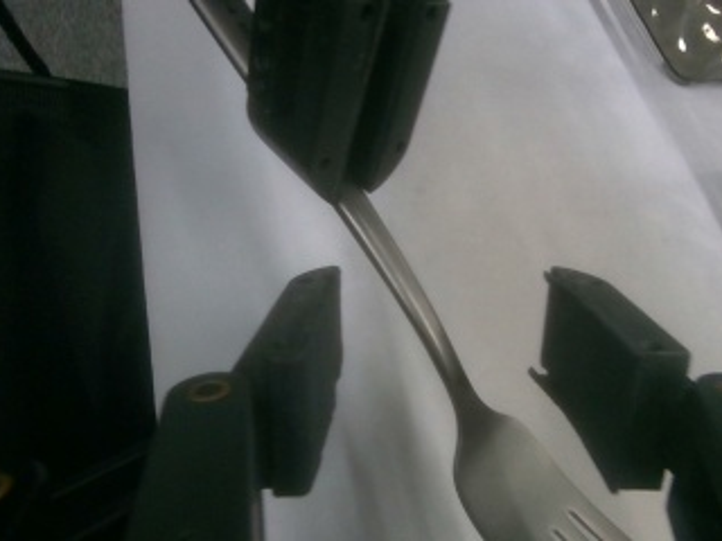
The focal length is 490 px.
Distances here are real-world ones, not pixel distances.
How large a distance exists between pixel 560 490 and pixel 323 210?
0.11 metres

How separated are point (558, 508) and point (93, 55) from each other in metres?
1.07

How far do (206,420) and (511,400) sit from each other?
111 millimetres

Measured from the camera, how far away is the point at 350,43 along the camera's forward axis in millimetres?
78

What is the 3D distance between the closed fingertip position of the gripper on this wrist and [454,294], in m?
0.05

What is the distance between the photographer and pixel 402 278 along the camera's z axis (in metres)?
0.11

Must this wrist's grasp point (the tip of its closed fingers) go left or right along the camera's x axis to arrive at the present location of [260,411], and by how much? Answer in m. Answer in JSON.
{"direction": "left", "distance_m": 0.031}

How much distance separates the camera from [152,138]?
0.514ft

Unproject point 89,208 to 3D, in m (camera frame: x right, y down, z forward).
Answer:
(-0.105, -0.024, 0.199)

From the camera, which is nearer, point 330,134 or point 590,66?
point 330,134

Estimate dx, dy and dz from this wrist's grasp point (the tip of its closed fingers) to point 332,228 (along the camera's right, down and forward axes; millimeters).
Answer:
(-26, -20, 47)

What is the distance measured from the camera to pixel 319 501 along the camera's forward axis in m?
0.13

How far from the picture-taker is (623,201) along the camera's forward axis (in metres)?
0.19

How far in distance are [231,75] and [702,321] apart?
0.20 metres

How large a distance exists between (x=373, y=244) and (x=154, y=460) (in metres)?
0.07

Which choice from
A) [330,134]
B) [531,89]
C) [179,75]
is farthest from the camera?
[531,89]

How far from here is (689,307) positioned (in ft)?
0.59

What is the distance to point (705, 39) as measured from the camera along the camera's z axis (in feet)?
0.70

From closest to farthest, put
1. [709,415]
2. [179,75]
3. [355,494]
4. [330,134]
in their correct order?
[709,415]
[330,134]
[355,494]
[179,75]

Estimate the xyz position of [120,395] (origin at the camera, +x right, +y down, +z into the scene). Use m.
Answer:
(-0.080, 0.042, 0.171)

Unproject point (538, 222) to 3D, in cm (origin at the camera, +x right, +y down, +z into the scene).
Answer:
(6.6, -1.8, 17.8)

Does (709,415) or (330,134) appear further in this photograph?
(330,134)

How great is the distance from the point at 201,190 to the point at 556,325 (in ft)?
0.36

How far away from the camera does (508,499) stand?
73mm

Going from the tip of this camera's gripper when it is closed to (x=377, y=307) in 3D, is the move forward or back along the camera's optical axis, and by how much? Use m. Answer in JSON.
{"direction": "forward", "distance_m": 0.039}

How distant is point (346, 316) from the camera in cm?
14.7

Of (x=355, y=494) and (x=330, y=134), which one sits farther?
(x=355, y=494)
